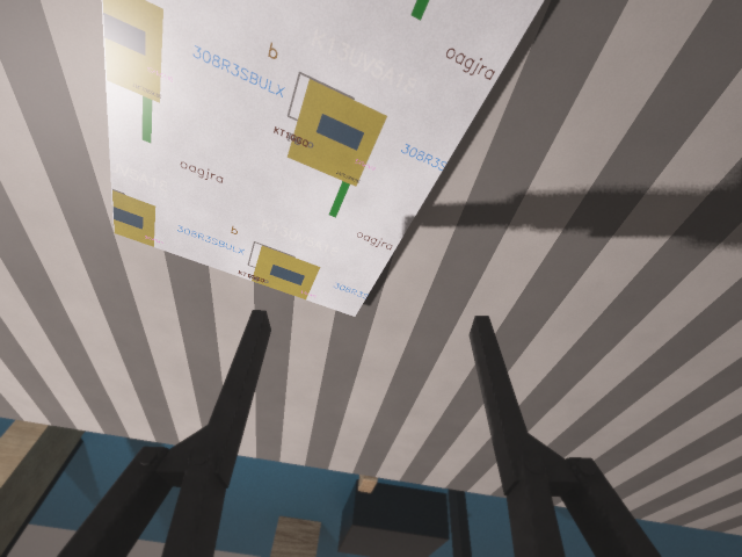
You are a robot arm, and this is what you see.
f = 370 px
the surface at (693, 344) left or right of hand = right
the book left/right of gripper = left
TCP lateral offset to the surface at (644, 474) (m; use signs: + is right) = 0.277
fingertip-to-surface at (311, 381) lateral offset (m; positive means right) = -0.051
